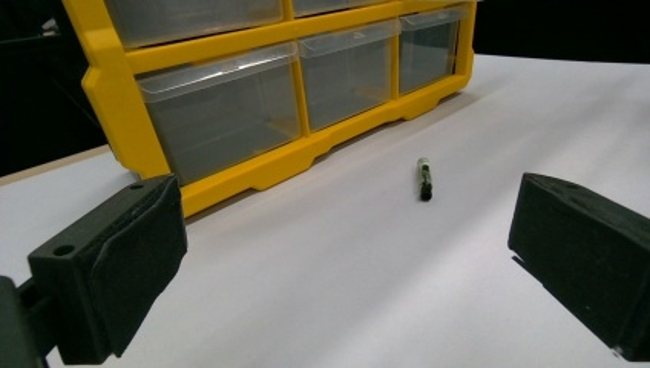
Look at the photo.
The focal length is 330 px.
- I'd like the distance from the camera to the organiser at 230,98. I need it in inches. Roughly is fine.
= 10
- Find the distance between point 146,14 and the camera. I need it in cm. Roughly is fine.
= 19
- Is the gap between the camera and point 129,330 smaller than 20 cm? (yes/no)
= yes
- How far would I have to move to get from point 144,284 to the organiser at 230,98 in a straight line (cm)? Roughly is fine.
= 19
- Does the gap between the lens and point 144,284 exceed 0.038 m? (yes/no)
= yes
